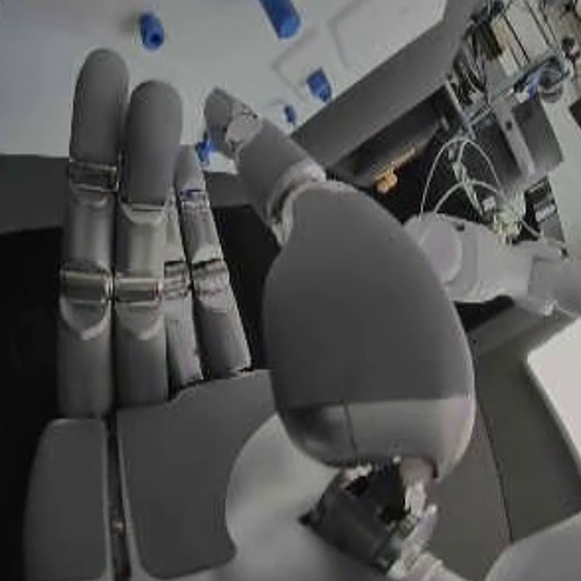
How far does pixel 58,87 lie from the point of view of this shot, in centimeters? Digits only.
10.3
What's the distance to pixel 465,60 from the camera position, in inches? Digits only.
40.1
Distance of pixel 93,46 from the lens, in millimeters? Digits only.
98
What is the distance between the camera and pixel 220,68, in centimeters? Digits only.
17.8
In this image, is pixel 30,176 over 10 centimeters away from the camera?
yes
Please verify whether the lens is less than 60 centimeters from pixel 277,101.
yes
